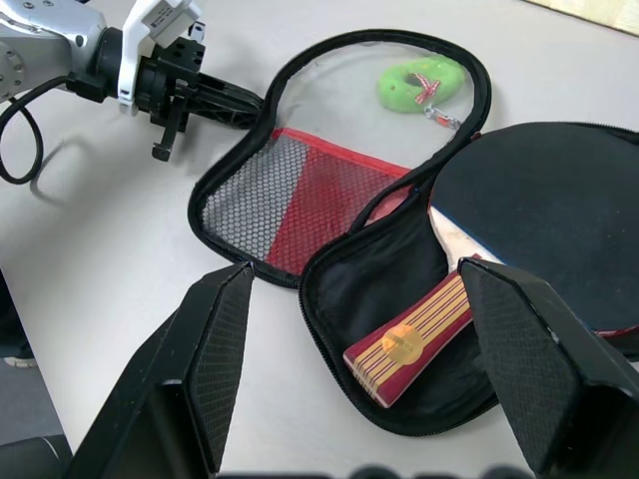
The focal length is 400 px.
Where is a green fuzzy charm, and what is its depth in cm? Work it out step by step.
Location: (402, 94)
Edges: (378, 97), (465, 72)
Span in the image = sqrt((465 - 378)^2 + (97 - 72)^2) = 91 px
Real span ≈ 8.2 cm
Distance from the camera = focal length * real span / span in the image = 400 * 8.2 / 91 = 36.0 cm
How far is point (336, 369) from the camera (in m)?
0.213
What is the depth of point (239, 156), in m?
0.314
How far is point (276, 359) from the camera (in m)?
0.224
